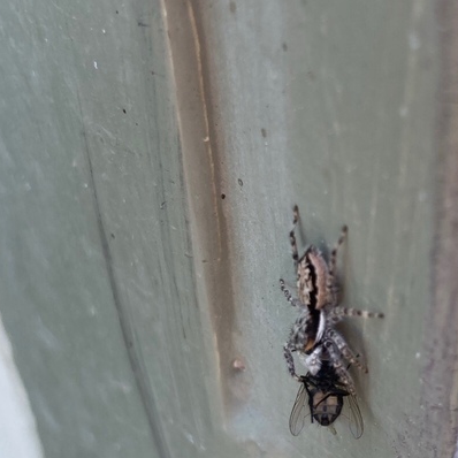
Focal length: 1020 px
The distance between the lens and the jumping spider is 9.4 centimetres.
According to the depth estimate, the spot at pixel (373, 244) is 8.5 centimetres from the camera.
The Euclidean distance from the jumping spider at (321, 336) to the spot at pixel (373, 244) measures 1.3 centimetres.
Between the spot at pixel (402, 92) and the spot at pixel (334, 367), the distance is 2.9 centimetres.
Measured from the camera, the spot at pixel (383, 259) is 8.5 centimetres away.
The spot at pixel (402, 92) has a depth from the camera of 7.6 centimetres.
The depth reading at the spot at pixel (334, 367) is 9.5 centimetres.
